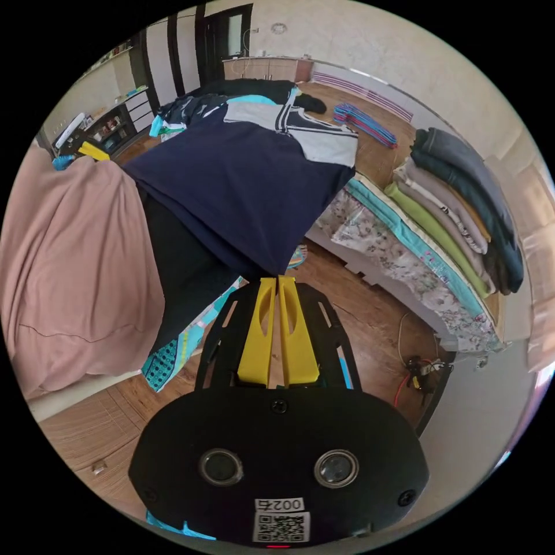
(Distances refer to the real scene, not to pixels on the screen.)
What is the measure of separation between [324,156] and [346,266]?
93.2cm

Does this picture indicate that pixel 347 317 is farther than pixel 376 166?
Yes

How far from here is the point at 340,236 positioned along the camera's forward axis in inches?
34.24

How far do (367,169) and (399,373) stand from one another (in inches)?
64.78

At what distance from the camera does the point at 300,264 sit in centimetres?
132.2

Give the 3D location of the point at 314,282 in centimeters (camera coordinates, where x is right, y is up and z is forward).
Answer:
(27.9, -2.2, 125.7)

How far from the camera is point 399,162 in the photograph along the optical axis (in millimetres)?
698

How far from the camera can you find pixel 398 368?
110.7 centimetres

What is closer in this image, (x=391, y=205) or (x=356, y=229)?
(x=391, y=205)

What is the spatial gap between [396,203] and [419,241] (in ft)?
0.702

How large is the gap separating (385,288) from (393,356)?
0.636 meters

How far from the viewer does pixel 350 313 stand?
123.6cm

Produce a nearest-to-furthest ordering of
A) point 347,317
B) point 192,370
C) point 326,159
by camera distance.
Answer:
point 326,159 < point 192,370 < point 347,317

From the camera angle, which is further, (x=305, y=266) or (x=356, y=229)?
(x=305, y=266)

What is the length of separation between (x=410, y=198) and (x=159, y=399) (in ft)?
6.858

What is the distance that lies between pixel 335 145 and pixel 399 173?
1.109ft

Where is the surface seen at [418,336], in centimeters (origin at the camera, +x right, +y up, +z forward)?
(142.0, -57.4, 120.3)

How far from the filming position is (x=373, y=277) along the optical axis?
1190 mm

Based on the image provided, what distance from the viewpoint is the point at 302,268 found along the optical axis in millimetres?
1315

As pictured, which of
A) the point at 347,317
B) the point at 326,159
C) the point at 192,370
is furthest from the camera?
the point at 347,317

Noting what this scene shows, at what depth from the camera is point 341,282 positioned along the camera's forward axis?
1.304m

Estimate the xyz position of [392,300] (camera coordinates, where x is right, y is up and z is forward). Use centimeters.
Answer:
(106.3, -18.9, 128.7)

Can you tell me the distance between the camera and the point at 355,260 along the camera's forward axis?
1.157 meters
